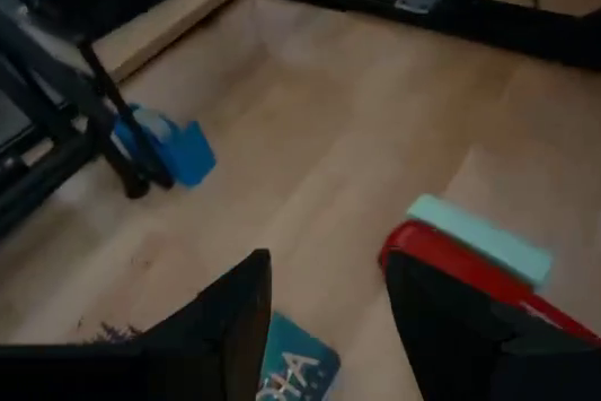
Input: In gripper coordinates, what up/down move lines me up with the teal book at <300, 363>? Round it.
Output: Shift 0.16 metres down.
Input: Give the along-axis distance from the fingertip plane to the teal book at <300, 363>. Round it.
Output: Around 0.13 metres forward.
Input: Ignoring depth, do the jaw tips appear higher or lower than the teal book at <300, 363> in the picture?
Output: In the picture, the jaw tips appear higher than the teal book at <300, 363>.
